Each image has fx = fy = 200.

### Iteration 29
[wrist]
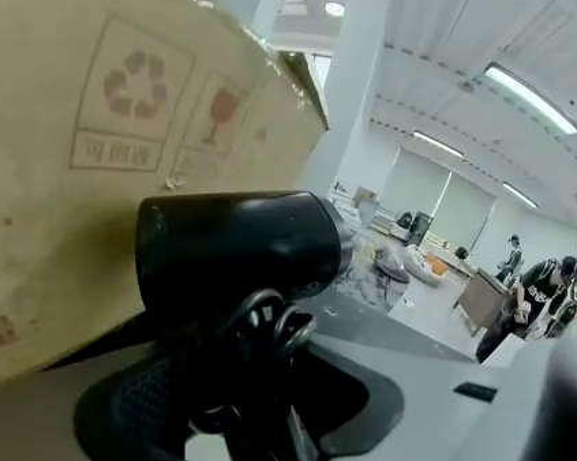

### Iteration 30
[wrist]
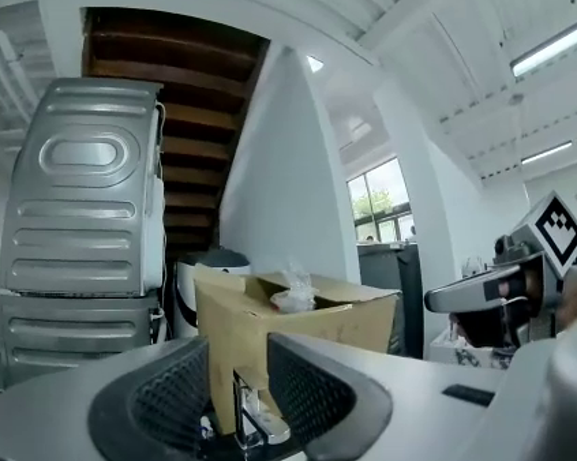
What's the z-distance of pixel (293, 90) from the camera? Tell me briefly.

The camera sees pixel (293, 90) at a depth of 50 inches.

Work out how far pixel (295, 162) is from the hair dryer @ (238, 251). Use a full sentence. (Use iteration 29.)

The estimated distance from the hair dryer @ (238, 251) to pixel (295, 162) is 12 inches.

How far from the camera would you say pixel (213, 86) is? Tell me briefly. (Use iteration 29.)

By my estimate, pixel (213, 86) is 5 inches from the camera.

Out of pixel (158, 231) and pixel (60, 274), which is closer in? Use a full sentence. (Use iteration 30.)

Of pixel (158, 231) and pixel (60, 274), nearest the camera position is pixel (60, 274).

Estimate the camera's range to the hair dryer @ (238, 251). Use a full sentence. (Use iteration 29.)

Measured from the camera, the hair dryer @ (238, 251) is 3 inches away.

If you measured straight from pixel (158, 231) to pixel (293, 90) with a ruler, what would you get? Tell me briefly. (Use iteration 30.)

The straight-line distance between pixel (158, 231) and pixel (293, 90) is 50 inches.

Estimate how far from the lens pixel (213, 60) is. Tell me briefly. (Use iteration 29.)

The camera sees pixel (213, 60) at a depth of 4 inches.

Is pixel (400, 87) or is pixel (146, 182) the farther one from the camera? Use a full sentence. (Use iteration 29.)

Measured from the camera, the farther of pixel (400, 87) and pixel (146, 182) is pixel (400, 87).

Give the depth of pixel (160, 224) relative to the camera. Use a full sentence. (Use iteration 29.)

Relative to the camera, pixel (160, 224) sits at a depth of 3 inches.

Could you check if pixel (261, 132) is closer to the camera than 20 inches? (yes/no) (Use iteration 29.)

yes

